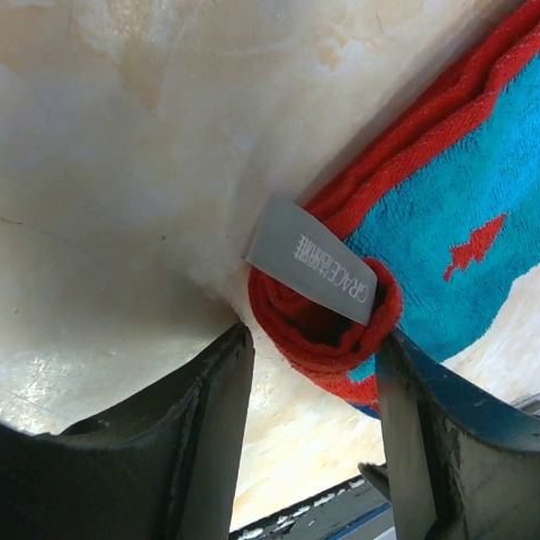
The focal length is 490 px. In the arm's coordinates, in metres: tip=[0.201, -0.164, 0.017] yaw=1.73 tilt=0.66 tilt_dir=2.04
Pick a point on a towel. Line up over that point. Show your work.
Towel: pixel (522, 168)
Where the gripper would land: (309, 332)
Offset right in the picture ≈ 0.091 m
Offset up in the picture ≈ 0.030 m
Picture right, in the arm's axes = (cos(yaw), sin(yaw)) = (cos(1.73), sin(1.73)) = (-0.159, 0.987)
Picture up, in the arm's axes = (-sin(yaw), cos(yaw)) = (-0.987, -0.159)
Move = offset right × picture right + offset up × picture up = 0.091 × (-0.159, 0.987) + 0.030 × (-0.987, -0.159) = (-0.044, 0.085) m
Target = tip + move = (0.201, -0.164) + (-0.044, 0.085) = (0.157, -0.079) m
Length of the move = √((-0.044)² + 0.085²) = 0.096 m
Lined up before the move (within 0.02 m)? 0.096 ≥ 0.02, so no
